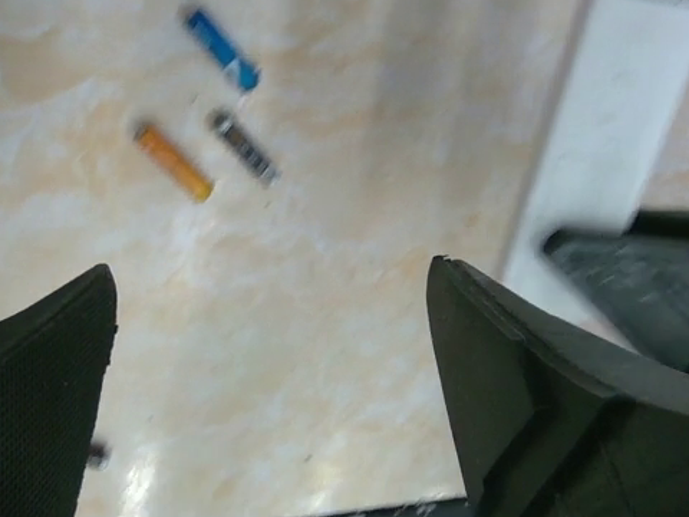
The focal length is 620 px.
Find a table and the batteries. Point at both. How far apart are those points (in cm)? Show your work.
Table: pixel (381, 20), depth: about 30.9 cm
Batteries: pixel (244, 147), depth: about 28.9 cm
Difference in the image plane: about 9.3 cm
Depth difference = 30.9 - 28.9 = 2.0 cm
Total distance = sqrt(difference in the image plane^2 + depth difference^2) = sqrt(9.3^2 + 2.0^2) = 9.5 cm
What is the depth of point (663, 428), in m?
0.063
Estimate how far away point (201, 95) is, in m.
0.281
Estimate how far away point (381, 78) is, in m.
0.320
